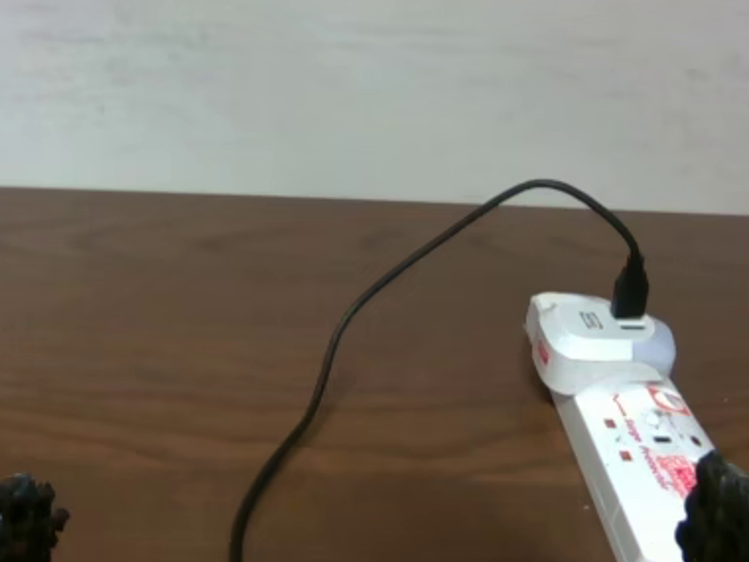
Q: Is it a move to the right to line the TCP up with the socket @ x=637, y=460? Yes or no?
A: Yes.
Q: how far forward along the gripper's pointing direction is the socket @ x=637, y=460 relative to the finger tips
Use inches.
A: 6.7 inches.
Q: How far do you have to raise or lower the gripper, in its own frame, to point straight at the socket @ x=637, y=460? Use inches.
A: Down: 4.9 inches.
